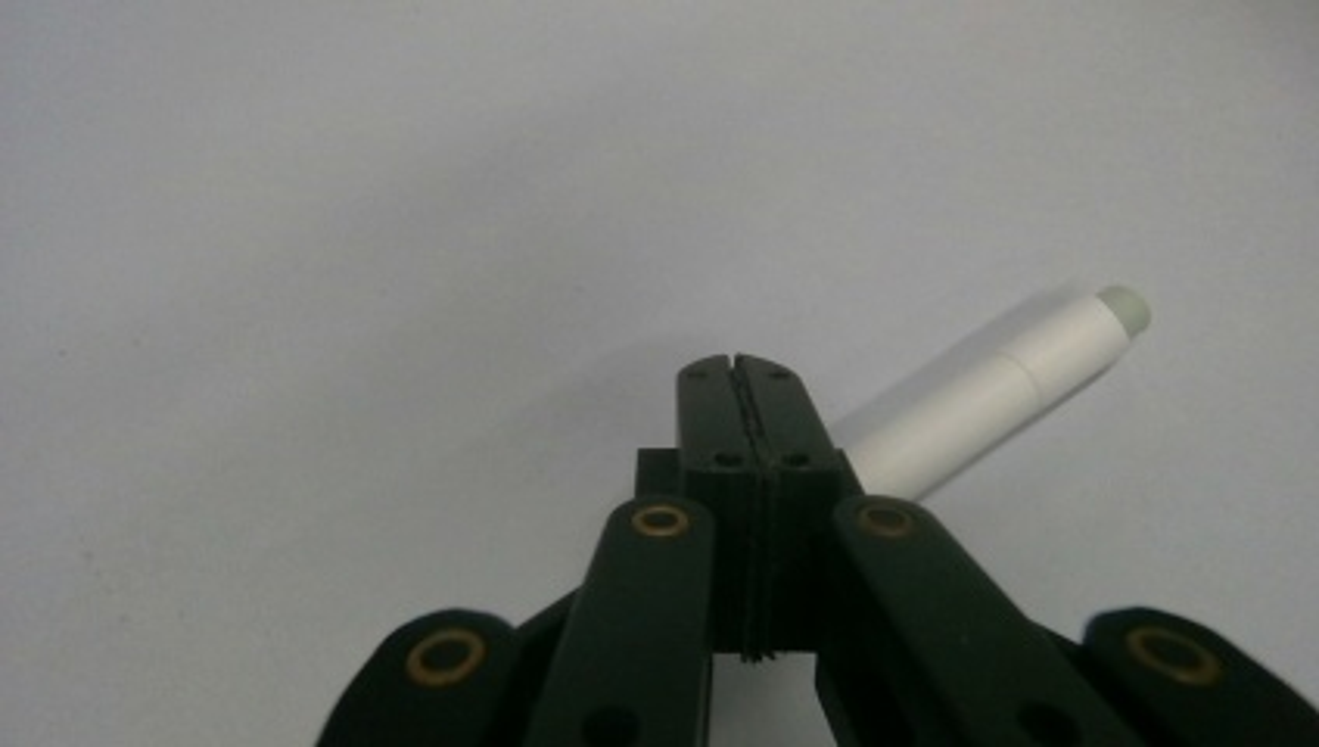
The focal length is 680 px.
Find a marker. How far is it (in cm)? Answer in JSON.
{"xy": [1000, 387], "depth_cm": 11.8}
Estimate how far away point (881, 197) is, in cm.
14.0
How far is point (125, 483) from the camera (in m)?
0.120
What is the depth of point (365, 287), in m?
0.133
